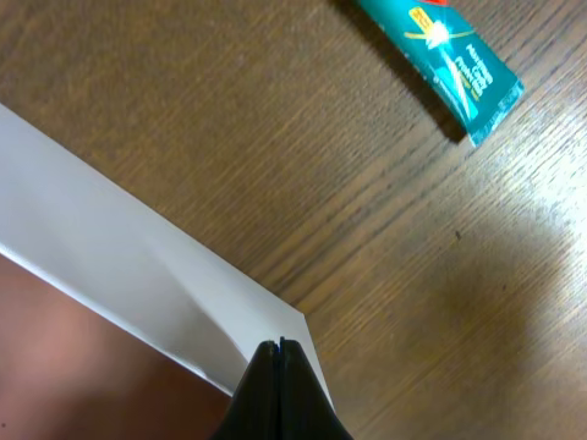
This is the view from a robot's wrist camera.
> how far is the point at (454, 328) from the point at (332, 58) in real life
Approximately 0.143 metres
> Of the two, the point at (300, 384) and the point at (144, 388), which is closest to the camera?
The point at (300, 384)
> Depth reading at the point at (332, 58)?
Approximately 0.168 metres
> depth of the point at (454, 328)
Approximately 0.201 metres
